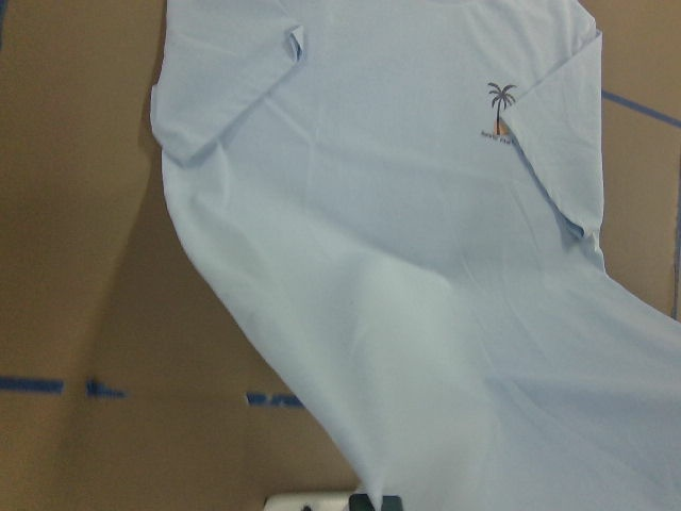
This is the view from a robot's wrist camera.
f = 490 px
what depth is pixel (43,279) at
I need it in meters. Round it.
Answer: Pixel (43,279) sits about 0.37m away.
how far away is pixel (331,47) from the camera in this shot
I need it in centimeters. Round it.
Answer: Close to 44cm.
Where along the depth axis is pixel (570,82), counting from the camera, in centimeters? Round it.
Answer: It's 56cm away.
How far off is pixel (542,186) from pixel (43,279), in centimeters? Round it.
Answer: Approximately 48cm.
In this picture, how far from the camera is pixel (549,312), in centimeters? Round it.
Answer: Depth: 50cm.
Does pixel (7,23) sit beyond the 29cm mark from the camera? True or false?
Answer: True.
